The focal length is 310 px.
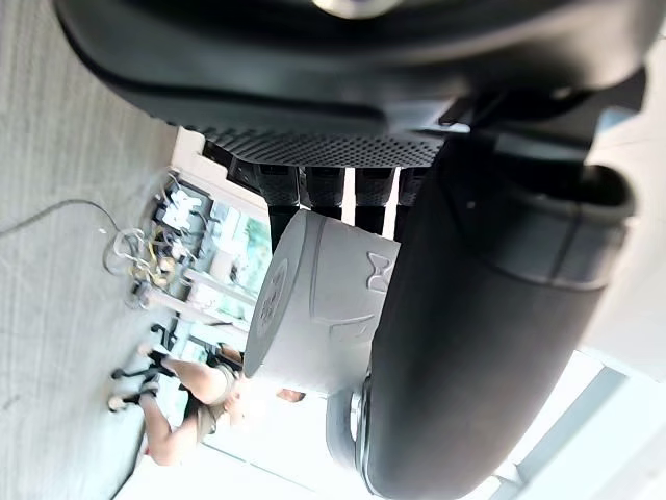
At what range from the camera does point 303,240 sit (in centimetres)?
10.6

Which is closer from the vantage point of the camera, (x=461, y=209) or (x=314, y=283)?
(x=461, y=209)

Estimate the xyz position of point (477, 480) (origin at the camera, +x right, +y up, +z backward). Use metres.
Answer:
(0.029, -0.048, -0.069)

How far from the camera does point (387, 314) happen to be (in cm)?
6.5

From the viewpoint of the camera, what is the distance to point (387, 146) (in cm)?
7.6

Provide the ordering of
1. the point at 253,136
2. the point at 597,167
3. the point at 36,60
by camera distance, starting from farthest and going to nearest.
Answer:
1. the point at 36,60
2. the point at 253,136
3. the point at 597,167

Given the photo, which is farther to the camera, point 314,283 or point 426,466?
point 314,283

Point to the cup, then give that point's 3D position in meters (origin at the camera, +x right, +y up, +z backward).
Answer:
(322, 302), at (-0.008, -0.012, -0.101)

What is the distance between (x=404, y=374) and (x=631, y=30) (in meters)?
0.061

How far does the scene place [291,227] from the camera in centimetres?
11.6

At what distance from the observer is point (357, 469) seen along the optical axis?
8.4 cm

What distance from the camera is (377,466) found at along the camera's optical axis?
74 mm

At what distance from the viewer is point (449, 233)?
0.050 m

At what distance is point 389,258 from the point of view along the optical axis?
0.111 metres

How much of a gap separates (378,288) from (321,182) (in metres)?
0.054

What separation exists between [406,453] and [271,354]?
5.0 centimetres

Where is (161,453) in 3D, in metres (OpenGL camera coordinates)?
(-1.085, -1.102, -1.812)

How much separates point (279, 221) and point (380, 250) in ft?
0.170
